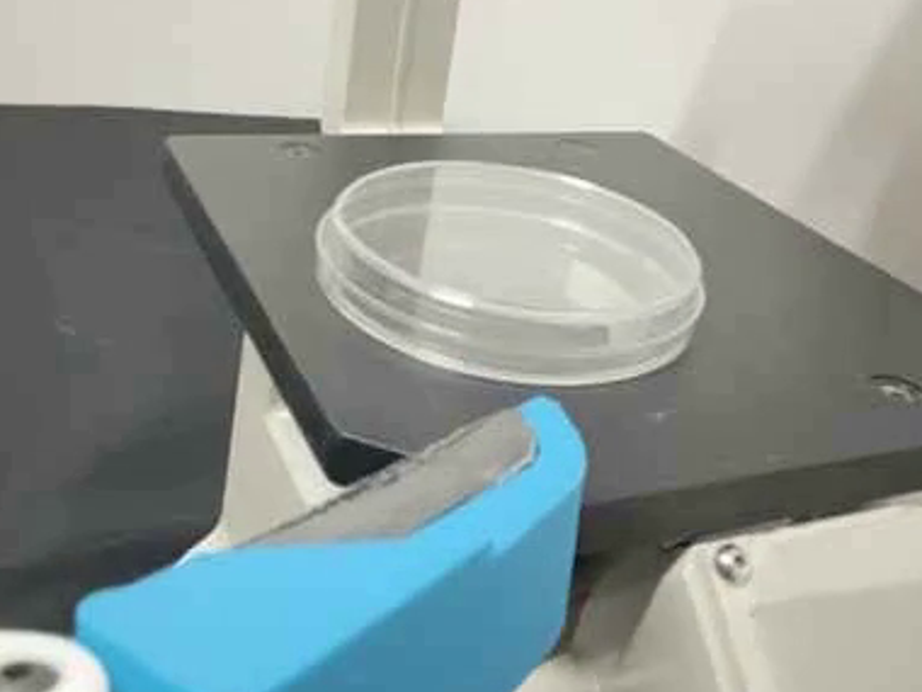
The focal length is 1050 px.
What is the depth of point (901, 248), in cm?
38.6
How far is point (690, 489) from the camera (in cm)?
19.1
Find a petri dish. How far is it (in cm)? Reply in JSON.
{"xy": [488, 270], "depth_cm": 24.7}
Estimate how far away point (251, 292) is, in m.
0.24
